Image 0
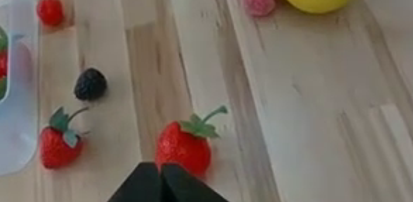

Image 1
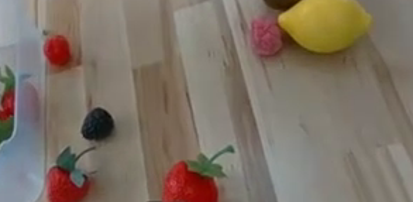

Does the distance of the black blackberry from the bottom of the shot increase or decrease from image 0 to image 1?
decrease
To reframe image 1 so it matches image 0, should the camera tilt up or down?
down
